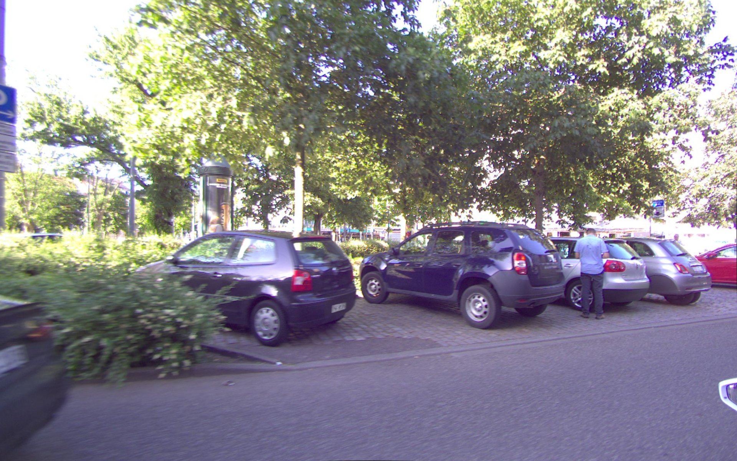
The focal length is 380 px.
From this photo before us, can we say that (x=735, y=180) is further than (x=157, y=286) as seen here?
Yes

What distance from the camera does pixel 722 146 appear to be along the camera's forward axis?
1855cm

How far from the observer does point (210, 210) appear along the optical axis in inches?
676

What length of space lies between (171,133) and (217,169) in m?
7.74

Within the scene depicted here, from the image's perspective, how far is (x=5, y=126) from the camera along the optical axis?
630 centimetres

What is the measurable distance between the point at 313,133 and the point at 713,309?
8899 mm

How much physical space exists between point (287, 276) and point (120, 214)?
267ft

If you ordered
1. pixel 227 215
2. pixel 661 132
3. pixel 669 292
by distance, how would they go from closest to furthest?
pixel 669 292
pixel 661 132
pixel 227 215

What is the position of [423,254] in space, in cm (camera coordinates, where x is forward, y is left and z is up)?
(707, -97, -38)

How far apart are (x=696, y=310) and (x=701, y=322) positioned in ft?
3.65

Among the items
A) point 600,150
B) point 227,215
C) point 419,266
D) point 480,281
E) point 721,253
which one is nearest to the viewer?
point 480,281

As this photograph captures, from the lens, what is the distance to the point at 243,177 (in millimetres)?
20418

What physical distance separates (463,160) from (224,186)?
12082 millimetres

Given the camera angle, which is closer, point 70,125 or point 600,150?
point 600,150

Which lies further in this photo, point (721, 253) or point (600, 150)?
point (721, 253)

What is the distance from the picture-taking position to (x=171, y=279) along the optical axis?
4.23m

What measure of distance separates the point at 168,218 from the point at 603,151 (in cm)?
3215

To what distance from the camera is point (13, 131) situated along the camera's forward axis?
6.34m

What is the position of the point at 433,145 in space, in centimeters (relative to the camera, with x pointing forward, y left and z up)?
(853, -141, 190)

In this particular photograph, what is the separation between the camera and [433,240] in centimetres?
704

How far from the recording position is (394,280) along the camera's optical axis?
764cm

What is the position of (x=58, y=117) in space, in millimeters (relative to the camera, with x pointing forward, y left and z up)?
(31102, 25714, 9157)

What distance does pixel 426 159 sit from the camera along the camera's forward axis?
813 centimetres
